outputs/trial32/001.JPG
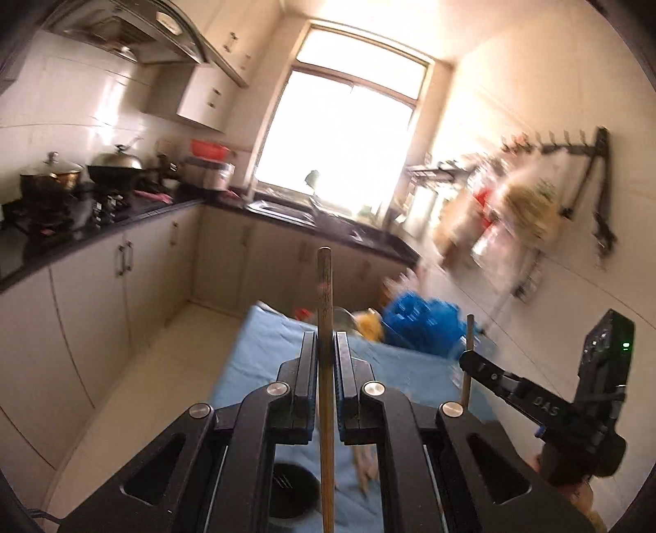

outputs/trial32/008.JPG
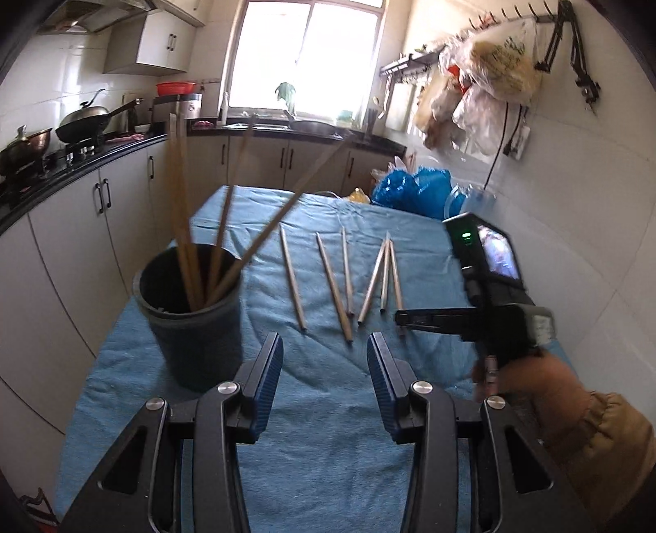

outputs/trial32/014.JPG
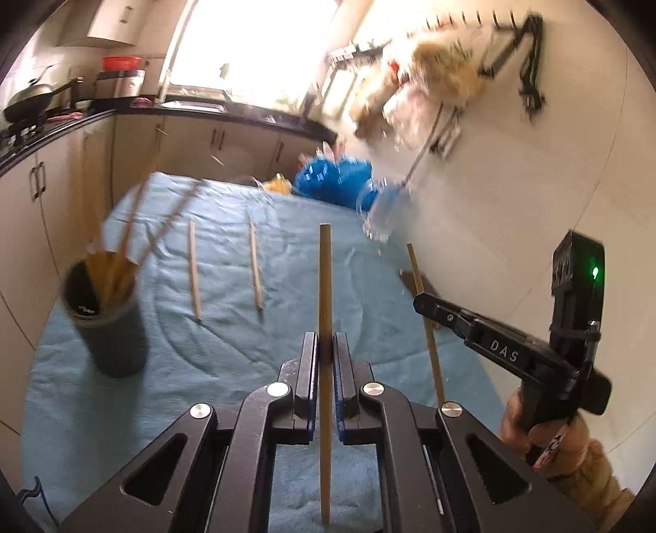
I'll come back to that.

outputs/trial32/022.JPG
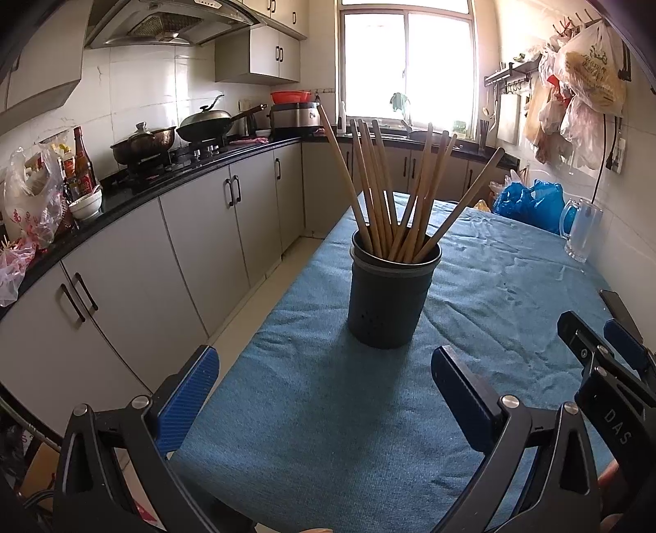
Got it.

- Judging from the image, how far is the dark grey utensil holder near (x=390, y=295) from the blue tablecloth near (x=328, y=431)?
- 12.3 centimeters
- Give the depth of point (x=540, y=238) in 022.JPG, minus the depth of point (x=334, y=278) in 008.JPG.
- 12.1 centimeters
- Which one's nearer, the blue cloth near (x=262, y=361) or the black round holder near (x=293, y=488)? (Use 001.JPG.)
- the black round holder
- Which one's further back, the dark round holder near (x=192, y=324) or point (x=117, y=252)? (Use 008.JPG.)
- point (x=117, y=252)
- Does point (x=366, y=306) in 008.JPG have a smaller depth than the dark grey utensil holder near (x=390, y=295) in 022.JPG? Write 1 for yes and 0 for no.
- 0
